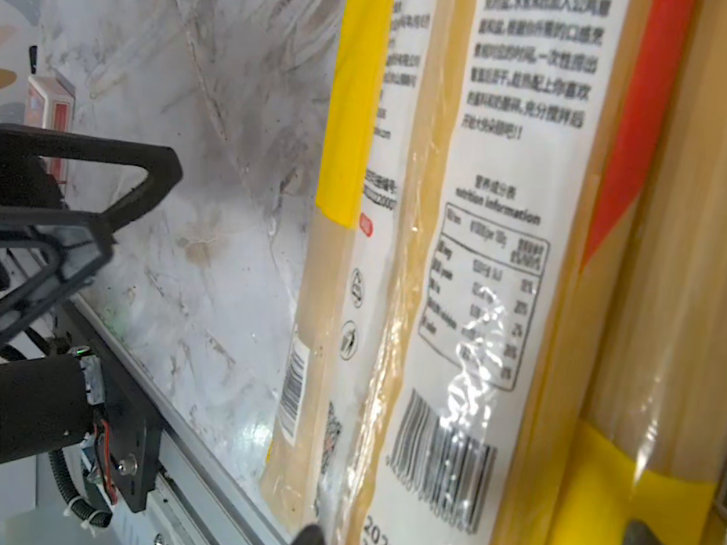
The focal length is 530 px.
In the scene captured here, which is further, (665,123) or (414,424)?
(414,424)

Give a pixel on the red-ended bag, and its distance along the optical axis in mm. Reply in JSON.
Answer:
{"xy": [545, 111], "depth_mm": 91}

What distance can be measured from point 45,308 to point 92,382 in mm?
265

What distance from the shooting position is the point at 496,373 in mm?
103

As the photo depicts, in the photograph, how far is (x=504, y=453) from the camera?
10.5cm

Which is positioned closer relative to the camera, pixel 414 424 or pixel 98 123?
pixel 414 424

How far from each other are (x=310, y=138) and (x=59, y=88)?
1.193 feet

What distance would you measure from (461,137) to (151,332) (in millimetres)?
330

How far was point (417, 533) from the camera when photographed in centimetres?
12.2

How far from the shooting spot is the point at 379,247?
0.139 meters

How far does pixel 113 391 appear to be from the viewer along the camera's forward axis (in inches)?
16.34

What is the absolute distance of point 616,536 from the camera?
9.5 cm

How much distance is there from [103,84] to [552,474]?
1.453 feet

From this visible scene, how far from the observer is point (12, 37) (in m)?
0.620

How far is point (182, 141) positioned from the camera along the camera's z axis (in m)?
0.346

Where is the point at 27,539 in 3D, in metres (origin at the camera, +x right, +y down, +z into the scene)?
(-0.339, 0.260, 0.654)

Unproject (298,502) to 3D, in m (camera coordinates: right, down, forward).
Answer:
(-0.021, 0.077, 0.203)

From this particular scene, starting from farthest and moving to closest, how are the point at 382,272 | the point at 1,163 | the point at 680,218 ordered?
the point at 1,163 → the point at 382,272 → the point at 680,218
